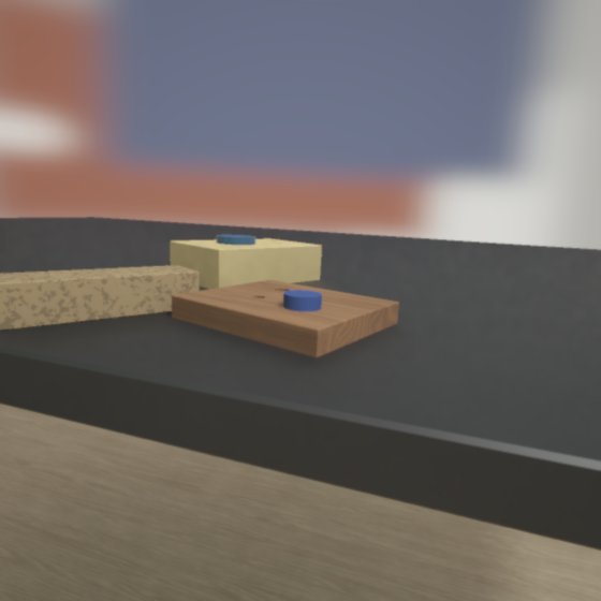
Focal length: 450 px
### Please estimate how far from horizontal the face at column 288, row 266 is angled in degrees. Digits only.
90

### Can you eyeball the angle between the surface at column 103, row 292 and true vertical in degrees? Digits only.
0

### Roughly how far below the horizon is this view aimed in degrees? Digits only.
12

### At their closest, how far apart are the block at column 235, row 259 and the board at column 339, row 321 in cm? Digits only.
4

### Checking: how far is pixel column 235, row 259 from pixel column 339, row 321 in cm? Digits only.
17

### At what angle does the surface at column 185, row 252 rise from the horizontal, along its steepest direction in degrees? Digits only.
90

